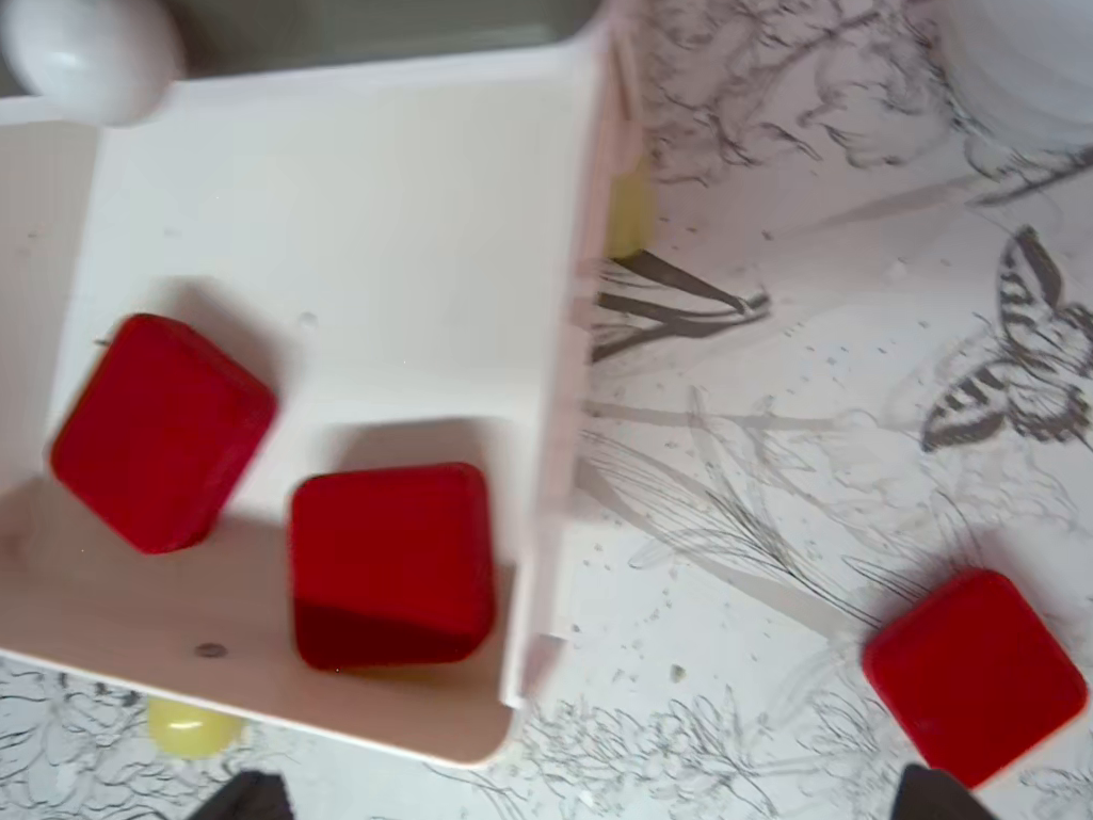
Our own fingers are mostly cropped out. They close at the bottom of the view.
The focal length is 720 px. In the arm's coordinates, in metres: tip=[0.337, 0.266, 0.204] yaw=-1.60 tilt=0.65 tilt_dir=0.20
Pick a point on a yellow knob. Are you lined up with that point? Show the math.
Yellow knob: at (192, 732)
Going straight down, the gripper lands at: (679, 630)
Error right in the picture ≈ -0.131 m
Error up in the picture ≈ -0.017 m
Picture right, in the arm's axes = (cos(yaw), sin(yaw)) = (cos(-1.60), sin(-1.60)) = (-0.029, -1.000)
Picture up, in the arm's axes = (-sin(yaw), cos(yaw)) = (1.000, -0.029)
Move = error right · picture right + error up · picture up = -0.131 · (-0.029, -1.000) + (-0.017) · (1.000, -0.029) = (-0.013, 0.131) m
New position = tip + move = (0.337, 0.266) + (-0.013, 0.131) = (0.324, 0.397) m
Distance to move = √((-0.013)² + 0.131²) = 0.132 m
Lined up (within 0.02 m)? 0.132 ≥ 0.02, so no
